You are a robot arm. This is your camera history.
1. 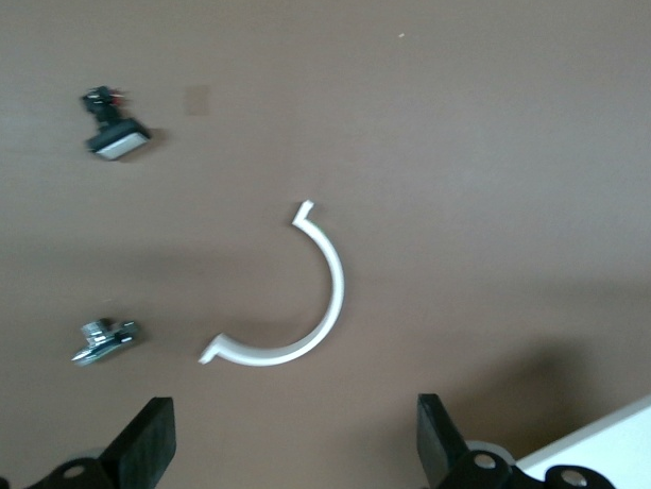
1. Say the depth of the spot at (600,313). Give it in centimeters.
45.7 cm.
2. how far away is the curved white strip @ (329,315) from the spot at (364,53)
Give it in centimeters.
26.5 cm.
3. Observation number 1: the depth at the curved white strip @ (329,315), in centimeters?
42.1 cm.
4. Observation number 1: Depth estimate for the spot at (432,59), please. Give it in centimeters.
41.7 cm.
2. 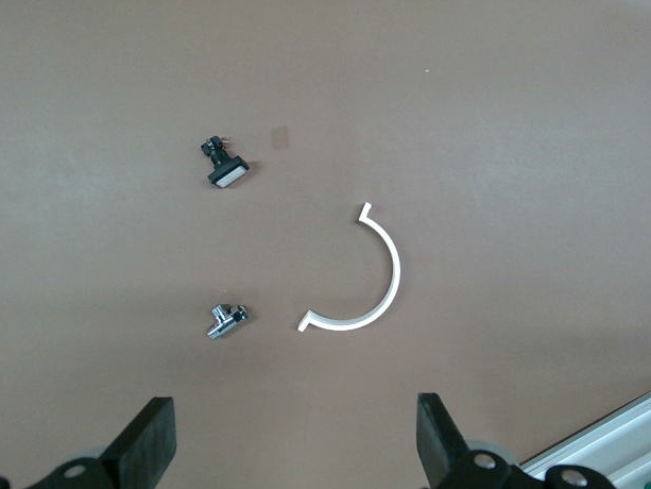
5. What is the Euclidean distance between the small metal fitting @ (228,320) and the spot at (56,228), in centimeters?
27.8 cm.
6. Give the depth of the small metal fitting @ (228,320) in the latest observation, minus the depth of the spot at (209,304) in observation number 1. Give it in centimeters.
13.0 cm.
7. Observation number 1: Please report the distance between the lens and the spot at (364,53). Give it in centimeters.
41.2 cm.
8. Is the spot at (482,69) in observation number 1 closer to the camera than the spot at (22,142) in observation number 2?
Yes.
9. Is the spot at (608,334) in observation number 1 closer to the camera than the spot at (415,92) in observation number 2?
Yes.
